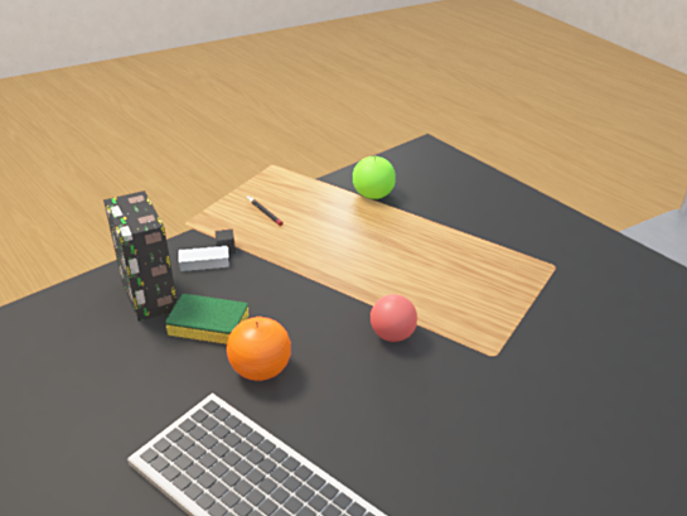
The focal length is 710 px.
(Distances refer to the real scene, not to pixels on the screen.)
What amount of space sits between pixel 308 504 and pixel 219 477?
10.5 cm

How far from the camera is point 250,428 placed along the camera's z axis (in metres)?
0.85

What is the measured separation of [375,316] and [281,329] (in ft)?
0.44

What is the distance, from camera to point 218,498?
772 mm

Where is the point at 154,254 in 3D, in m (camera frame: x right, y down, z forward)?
(-0.256, -0.005, 0.968)

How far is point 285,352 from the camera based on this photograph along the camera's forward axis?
0.91 meters

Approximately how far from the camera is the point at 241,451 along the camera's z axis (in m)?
0.82

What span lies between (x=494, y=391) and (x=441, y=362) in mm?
82

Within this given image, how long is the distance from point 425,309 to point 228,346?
0.30 m

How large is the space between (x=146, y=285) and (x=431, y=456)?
452mm

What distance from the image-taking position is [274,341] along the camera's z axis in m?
0.89

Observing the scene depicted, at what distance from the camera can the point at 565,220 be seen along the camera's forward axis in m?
1.25

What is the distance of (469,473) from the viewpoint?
81.9 centimetres

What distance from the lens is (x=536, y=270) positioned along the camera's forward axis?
44.39 inches

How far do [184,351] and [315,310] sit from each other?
0.643 feet

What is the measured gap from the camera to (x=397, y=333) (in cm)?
95.8

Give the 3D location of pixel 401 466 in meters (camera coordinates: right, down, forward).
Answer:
(0.068, 0.243, 0.826)

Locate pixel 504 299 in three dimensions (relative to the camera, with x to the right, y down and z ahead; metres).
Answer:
(0.244, 0.063, 1.069)
